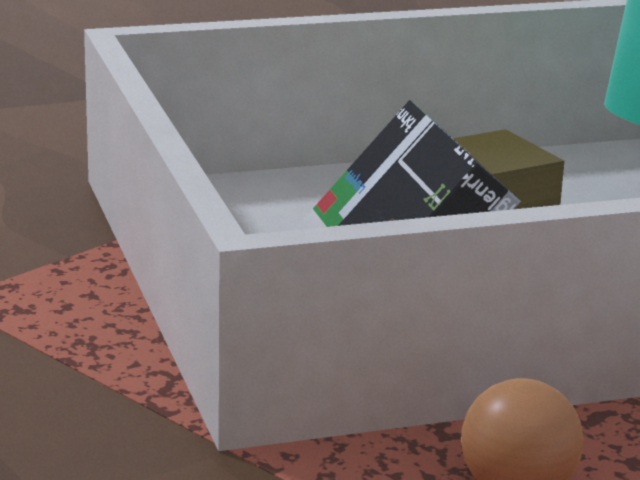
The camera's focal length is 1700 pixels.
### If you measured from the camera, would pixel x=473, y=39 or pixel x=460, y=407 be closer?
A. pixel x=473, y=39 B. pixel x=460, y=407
B.

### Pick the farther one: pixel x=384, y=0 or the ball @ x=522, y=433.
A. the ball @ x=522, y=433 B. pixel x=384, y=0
B.

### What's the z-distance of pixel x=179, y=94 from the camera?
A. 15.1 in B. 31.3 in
B.

